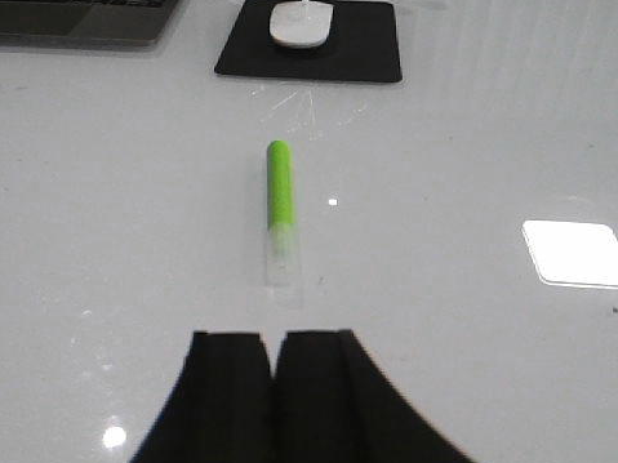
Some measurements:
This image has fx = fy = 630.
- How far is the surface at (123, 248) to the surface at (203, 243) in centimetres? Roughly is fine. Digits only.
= 5
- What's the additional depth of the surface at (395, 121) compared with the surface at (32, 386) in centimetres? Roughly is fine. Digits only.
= 21
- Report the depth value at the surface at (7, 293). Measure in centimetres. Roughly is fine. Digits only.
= 33
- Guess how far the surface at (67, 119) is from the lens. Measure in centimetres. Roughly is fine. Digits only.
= 48
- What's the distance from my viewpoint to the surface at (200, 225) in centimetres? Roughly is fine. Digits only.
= 38
